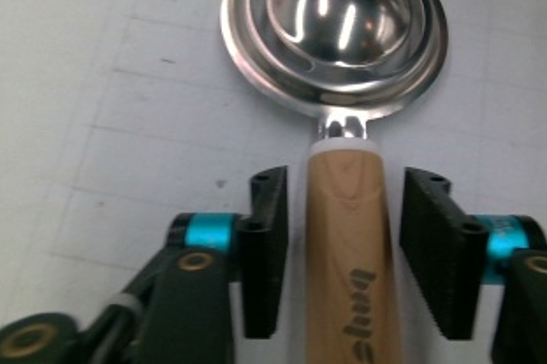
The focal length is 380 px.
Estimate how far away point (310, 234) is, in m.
0.086
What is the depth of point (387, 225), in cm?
8.6
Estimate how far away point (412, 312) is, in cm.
10.7
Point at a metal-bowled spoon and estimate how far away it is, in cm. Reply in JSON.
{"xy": [333, 34], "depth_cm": 10.5}
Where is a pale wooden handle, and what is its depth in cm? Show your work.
Pixel: (354, 363)
Opposite edges: (306, 270), (391, 270)
Size in the image = 391 − 306 = 85 px
True size ≈ 1.8 cm
Distance from the camera = focal length × true size / size in the image = 380 × 1.8 / 85 = 8.0 cm
